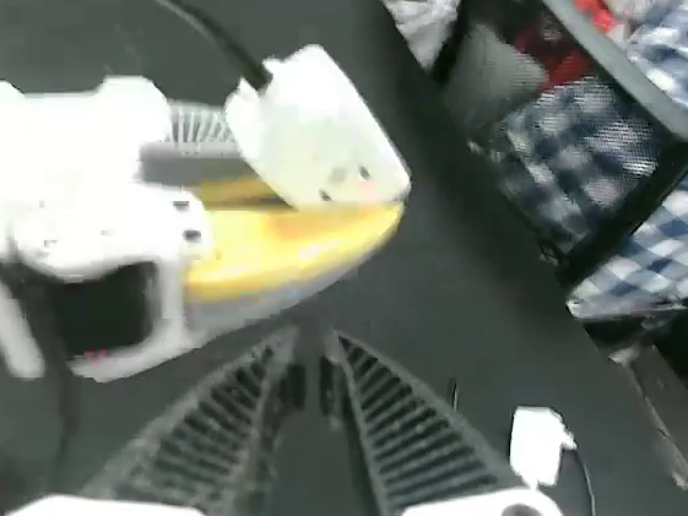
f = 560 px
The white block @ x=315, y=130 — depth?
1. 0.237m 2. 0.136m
2.
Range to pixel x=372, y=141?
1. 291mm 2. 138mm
2.
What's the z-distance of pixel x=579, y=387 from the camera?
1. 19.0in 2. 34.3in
1.
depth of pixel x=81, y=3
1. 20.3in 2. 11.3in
1.
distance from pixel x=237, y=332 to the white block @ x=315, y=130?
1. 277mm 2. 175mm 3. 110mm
1.
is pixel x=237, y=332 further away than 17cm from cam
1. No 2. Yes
2.
